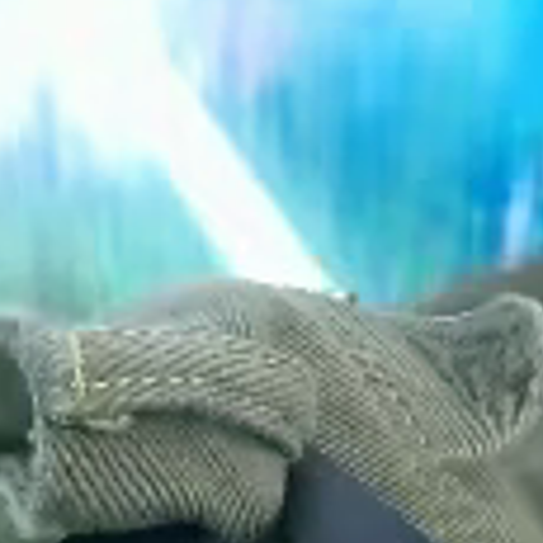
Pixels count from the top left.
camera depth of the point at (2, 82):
71.5 centimeters
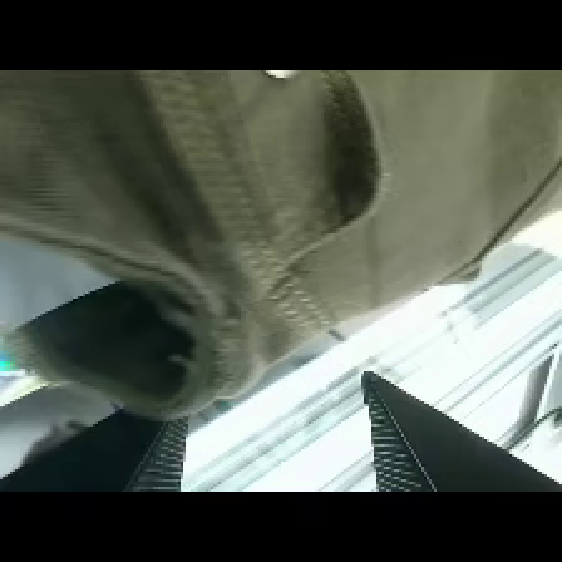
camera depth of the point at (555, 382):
49.4 centimeters
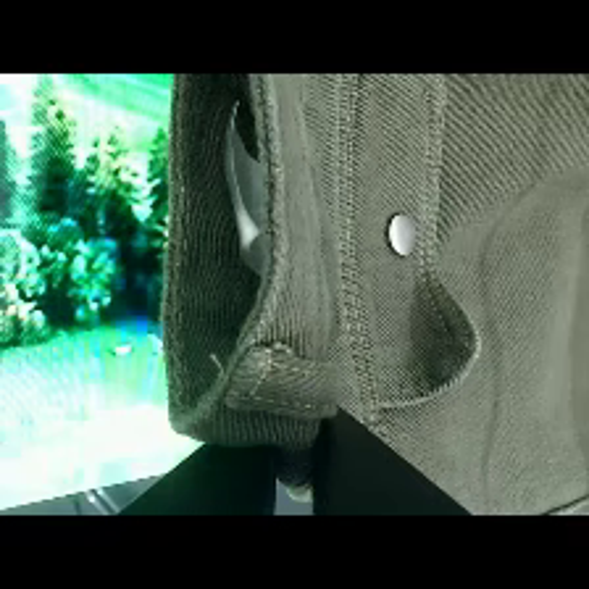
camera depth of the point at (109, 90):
17.6 centimeters
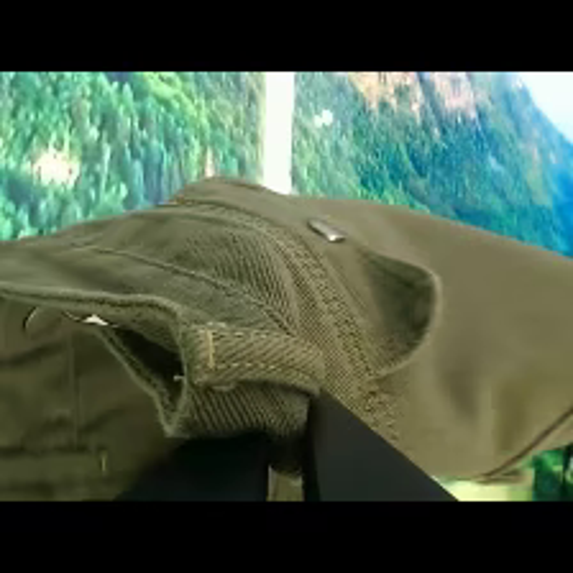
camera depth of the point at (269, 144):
41.3 centimeters
